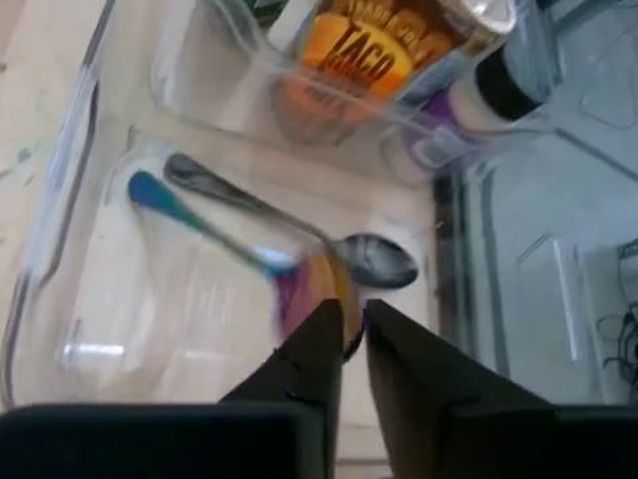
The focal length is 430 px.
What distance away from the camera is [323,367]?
2.68 inches

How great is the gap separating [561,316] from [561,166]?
2314 mm

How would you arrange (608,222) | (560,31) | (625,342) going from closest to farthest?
1. (625,342)
2. (608,222)
3. (560,31)

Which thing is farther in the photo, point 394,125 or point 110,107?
point 394,125

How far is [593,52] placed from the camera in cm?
287.1

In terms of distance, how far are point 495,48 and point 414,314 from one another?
0.585ft

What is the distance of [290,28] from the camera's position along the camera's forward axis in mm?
328

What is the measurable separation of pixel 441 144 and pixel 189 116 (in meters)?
0.17

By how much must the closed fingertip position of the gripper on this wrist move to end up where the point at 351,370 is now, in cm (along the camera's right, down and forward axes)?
(1.2, 6.2, 15.7)

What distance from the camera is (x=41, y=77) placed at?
225 mm

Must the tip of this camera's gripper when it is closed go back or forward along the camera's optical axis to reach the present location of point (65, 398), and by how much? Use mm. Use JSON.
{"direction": "forward", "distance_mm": 79}

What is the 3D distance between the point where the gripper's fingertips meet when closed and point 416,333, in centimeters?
2.8

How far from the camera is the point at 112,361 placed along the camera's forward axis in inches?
7.95

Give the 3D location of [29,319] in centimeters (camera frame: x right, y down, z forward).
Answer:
(-13.1, 3.6, 19.0)

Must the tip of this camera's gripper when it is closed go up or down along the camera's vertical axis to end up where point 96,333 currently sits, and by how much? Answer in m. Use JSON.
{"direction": "down", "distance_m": 0.026}

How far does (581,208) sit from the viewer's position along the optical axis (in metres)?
2.21

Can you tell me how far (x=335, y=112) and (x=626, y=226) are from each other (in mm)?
2722

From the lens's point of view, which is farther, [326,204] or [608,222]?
[608,222]

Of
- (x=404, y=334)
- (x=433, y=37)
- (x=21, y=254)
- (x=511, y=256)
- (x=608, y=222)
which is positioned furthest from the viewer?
(x=608, y=222)

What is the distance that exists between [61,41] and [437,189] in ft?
0.90

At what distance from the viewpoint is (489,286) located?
311mm

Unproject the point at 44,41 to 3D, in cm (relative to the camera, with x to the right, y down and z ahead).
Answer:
(-15.1, -10.9, 23.1)

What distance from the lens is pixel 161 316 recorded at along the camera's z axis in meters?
0.22

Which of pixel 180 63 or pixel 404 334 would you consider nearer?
pixel 404 334

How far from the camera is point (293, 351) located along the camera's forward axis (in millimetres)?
75

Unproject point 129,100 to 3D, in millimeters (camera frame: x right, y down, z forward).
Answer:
(-110, -81, 247)

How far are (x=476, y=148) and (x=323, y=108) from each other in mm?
108
